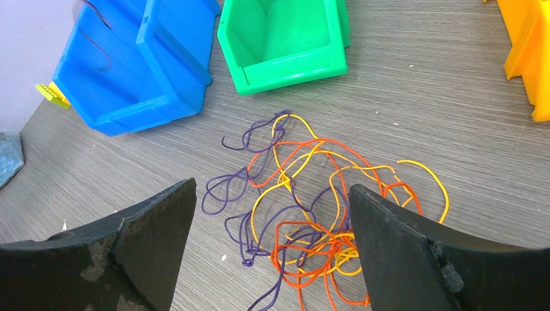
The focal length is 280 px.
**Question:** What distance lies between the blue bin at (132, 90) and the tips of the gripper?
**Answer:** 0.36 meters

**Question:** What distance lies between the green bin at (283, 37) and the tips of the gripper?
**Answer:** 0.26 meters

**Question:** What distance lies between the orange bin at (535, 35) and the tips of the gripper?
**Answer:** 0.20 meters

